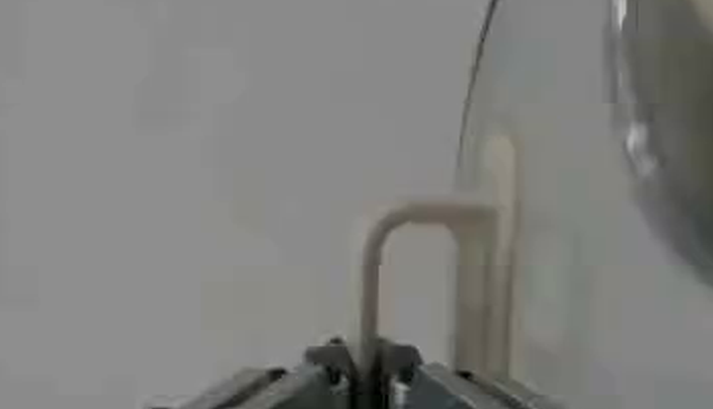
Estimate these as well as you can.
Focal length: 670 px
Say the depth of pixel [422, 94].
524 millimeters

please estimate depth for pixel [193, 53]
521 millimeters

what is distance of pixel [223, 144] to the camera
530 millimeters

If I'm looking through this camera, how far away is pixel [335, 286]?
541 millimeters

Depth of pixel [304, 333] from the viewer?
546 millimeters

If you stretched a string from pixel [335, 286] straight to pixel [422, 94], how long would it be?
168 millimeters

